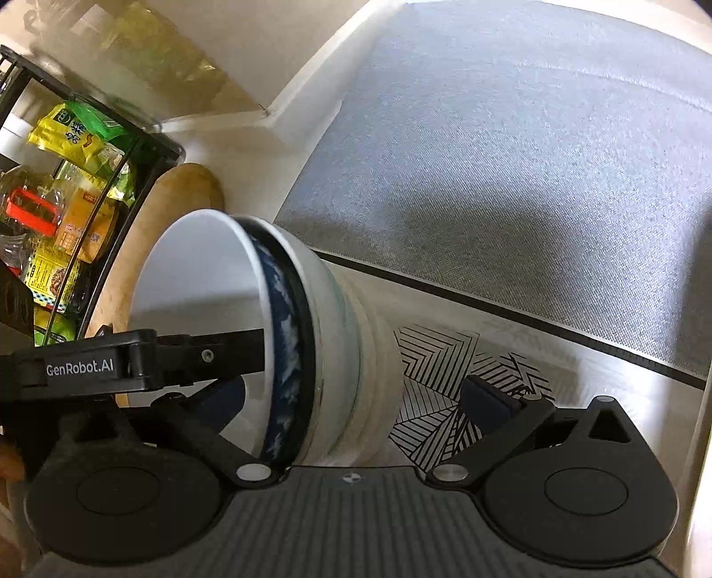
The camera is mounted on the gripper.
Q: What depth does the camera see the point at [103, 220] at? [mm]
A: 401
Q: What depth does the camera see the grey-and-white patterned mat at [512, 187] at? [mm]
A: 210
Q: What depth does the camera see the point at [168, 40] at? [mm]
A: 178
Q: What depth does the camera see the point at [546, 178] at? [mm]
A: 200
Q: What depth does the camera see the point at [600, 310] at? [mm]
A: 165
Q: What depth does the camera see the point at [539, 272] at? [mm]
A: 188
